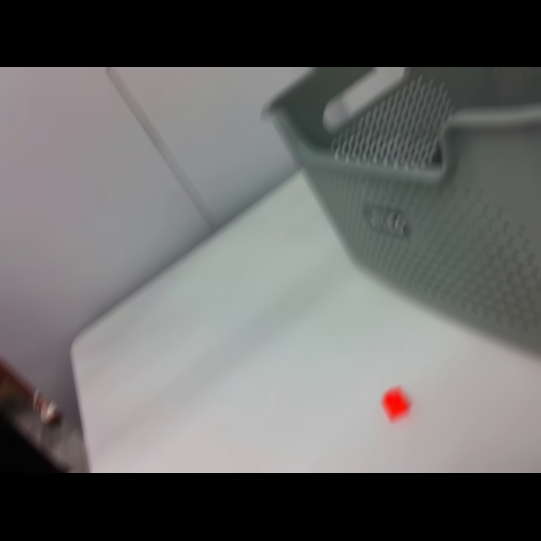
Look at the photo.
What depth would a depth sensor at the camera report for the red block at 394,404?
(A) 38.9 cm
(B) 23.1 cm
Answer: A
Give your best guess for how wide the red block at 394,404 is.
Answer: 1.7 cm.
